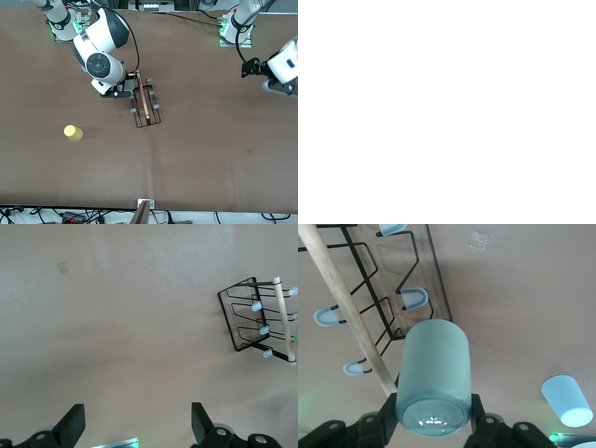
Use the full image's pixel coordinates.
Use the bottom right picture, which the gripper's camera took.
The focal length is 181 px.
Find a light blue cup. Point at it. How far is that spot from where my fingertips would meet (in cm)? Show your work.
Where the fingertips would meet: pixel (436, 402), depth ≈ 16.4 cm
Light blue cup: pixel (567, 400), depth ≈ 35.0 cm
Ahead = object depth - fingertip depth = 35.0 - 16.4 = 18.6 cm
Right of the fingertips ≈ 24.5 cm
Down from the fingertips ≈ 6.5 cm
Straight-line distance = √(ahead² + right² + down²) = √(18.6² + 24.5² + 6.5²) = 31.4 cm
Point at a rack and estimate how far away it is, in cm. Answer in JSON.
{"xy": [378, 302], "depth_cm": 32.8}
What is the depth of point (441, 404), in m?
0.127
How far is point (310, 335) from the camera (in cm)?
39.0
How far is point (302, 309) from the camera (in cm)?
35.8
